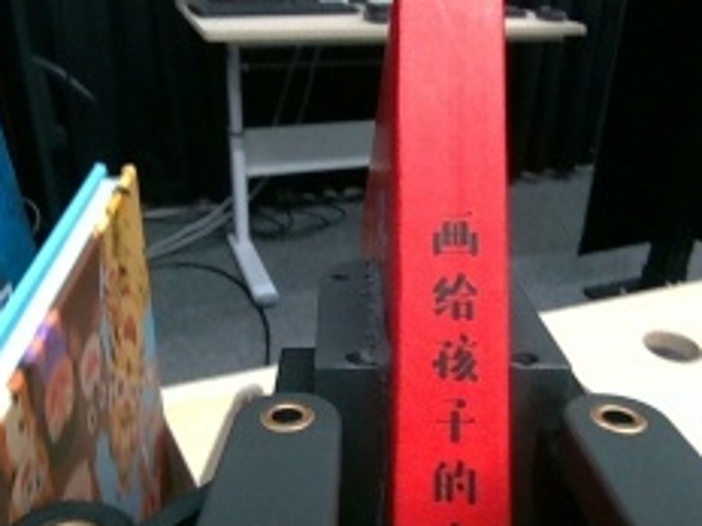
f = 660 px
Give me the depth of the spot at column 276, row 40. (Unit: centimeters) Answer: 157.1
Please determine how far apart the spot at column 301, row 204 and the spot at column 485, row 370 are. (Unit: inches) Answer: 99.6
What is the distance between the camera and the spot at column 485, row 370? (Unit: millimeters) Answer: 69
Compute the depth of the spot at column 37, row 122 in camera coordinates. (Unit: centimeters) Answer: 139.2
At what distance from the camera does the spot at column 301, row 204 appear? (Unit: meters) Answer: 2.579
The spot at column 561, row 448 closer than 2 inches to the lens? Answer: no
